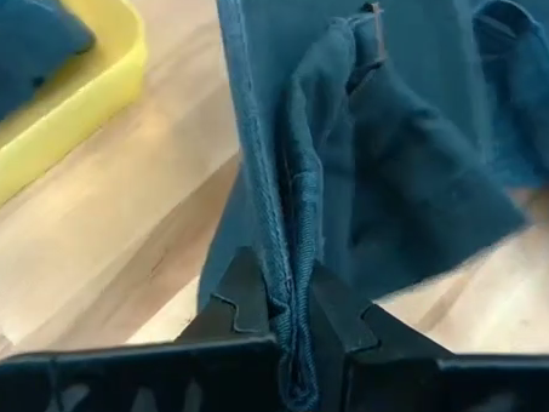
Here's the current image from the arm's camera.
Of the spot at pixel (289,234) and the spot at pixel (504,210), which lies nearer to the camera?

The spot at pixel (289,234).

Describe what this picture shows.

A gripper pinches a piece of blue denim-like fabric above a light wooden surface, with more blue fabric nearby and a yellow container at the left.

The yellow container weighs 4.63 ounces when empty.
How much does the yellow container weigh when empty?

The yellow container weighs 4.63 ounces when empty.

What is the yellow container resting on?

A wooden surface

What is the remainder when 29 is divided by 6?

Five

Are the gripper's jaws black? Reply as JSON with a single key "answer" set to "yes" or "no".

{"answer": "yes"}

